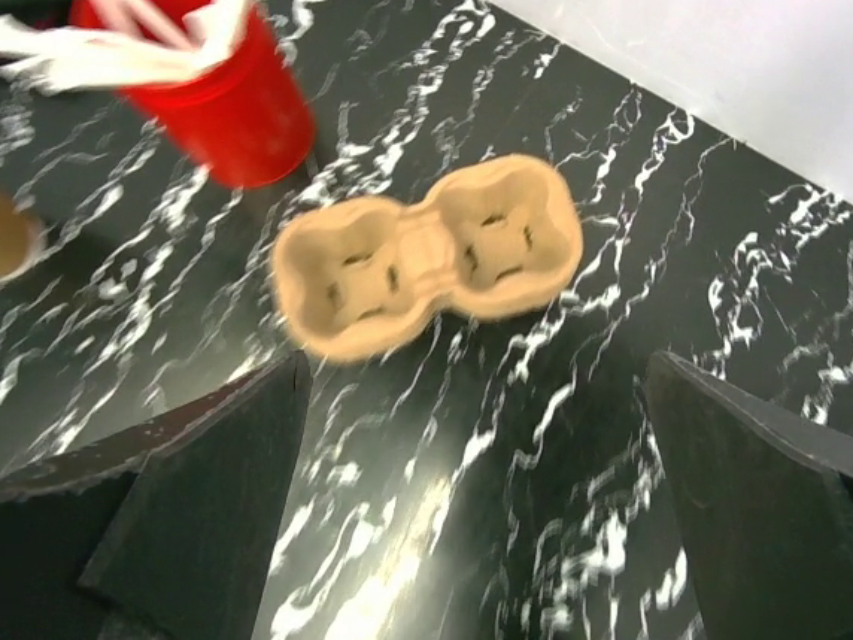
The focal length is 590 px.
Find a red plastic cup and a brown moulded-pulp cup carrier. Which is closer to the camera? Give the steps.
Red plastic cup: at (240, 118), depth ~ 40.4 cm
Brown moulded-pulp cup carrier: at (488, 248), depth ~ 45.2 cm
Depths: 40.4 < 45.2
Answer: red plastic cup
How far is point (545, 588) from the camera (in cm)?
43.4
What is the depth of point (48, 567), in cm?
6.0
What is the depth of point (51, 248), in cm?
48.1
